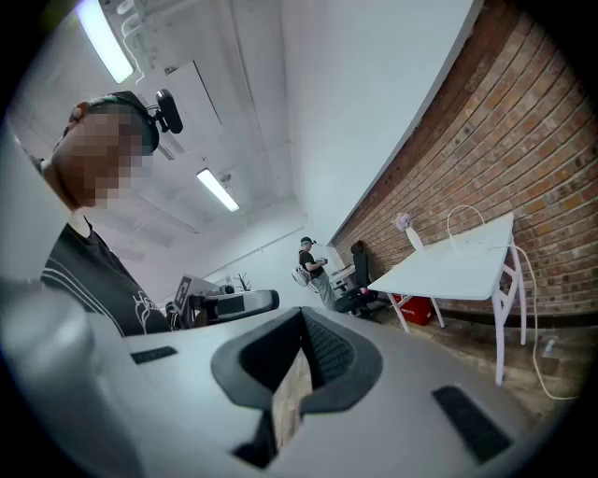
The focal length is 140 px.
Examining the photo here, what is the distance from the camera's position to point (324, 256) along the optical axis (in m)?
3.301

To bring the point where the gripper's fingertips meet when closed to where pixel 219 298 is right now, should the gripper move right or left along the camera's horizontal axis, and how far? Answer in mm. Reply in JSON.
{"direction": "left", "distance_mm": 99}

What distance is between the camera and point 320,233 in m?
3.225

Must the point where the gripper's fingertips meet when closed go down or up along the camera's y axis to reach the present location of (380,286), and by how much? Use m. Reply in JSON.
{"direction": "down", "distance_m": 0.255}

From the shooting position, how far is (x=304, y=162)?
7.155 feet

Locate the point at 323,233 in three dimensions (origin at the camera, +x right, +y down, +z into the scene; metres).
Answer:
(0.523, -0.115, 3.077)

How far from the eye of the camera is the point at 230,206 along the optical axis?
270.0 centimetres

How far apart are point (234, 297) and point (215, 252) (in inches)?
150.92

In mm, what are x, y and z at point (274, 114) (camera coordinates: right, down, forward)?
(-384, -1860, 1680)

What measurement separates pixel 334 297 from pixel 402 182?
204.3 cm

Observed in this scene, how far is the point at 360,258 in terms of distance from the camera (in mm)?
1897

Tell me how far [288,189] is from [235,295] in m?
3.687

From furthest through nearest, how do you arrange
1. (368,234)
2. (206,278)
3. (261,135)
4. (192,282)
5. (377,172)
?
(206,278) > (261,135) > (368,234) > (377,172) > (192,282)

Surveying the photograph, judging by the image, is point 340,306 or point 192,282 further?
point 340,306

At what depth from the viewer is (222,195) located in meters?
2.336

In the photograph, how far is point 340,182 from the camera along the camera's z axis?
1.519 meters

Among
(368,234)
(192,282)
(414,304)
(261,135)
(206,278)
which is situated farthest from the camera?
(206,278)

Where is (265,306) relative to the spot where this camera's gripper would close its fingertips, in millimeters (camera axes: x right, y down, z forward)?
(-30, 21, 37)

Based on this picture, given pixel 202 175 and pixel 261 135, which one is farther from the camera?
pixel 261 135

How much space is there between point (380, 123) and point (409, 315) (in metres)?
1.792

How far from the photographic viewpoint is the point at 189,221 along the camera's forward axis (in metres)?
2.994

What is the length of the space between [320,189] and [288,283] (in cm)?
216.3

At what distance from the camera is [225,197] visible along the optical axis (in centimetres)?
241.4

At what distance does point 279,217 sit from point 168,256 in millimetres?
3527

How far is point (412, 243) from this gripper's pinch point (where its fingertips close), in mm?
1199

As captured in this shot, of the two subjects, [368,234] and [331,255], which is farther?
[331,255]

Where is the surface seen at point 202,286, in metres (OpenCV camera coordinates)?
(-0.155, 0.075, 0.192)
